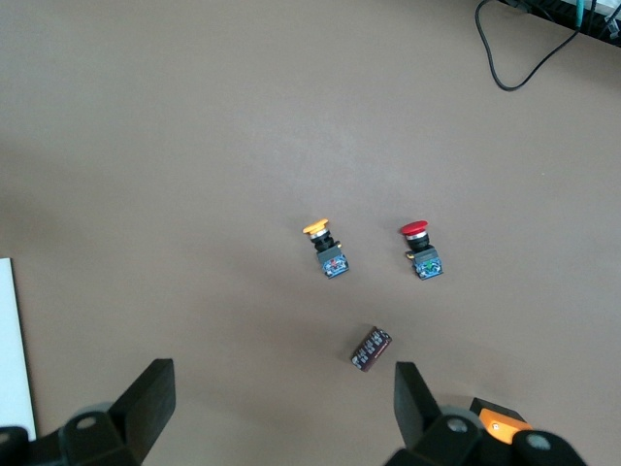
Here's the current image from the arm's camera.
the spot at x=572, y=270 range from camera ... 541 mm.
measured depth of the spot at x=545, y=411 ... 556 mm.
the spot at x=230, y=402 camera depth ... 574 mm.
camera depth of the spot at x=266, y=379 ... 569 mm.
